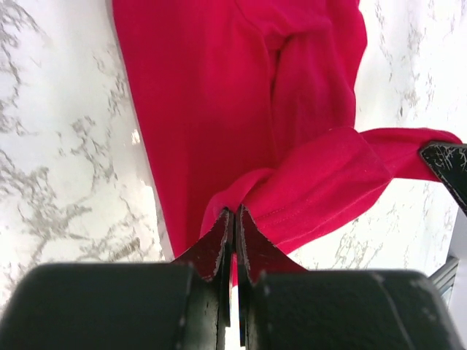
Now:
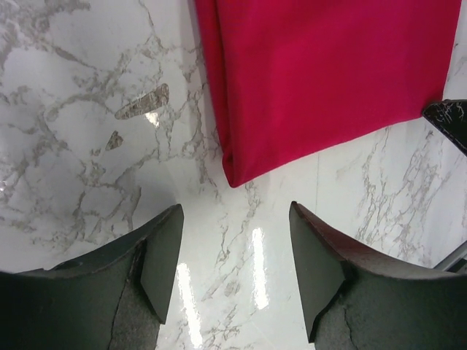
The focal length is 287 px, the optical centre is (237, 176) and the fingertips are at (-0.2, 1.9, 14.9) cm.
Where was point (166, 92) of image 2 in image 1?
[137, 242]
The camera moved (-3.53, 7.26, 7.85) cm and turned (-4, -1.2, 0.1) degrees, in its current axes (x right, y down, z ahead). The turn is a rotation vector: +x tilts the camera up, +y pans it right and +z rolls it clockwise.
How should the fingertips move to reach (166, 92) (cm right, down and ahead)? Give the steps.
Match in image 1: (137, 242)
Lens distortion: small
Corrected for the turn = (137, 242) rotated by (4, 1.2, -0.1) degrees = (145, 221)
Shift in y = 221 - 92 = 129 px
Pixels from centre = 221 - 176 = 45 px
Depth = (focal length * move down - pixels from centre * move ahead) / shift = (287 * 7.26 - 45 * 7.85) / 129 = (2083.62 - 353.25) / 129 = 1730.37 / 129 = 13.4 cm
Right of the camera = (x - centre x) * depth / focal length = (166 - 237) * 13.4 / 287 = -3.3 cm
Down from the camera = (y - centre y) * depth / focal length = (92 - 176) * 13.4 / 287 = -3.9 cm
From the fingertips = (right, down, depth) - fingertips = (-3.3, -3.9, 13.4) - (-0.2, 1.9, 14.9) = (-3.1, -5.8, -1.5) cm
If I closed now, would that point be between the fingertips? no
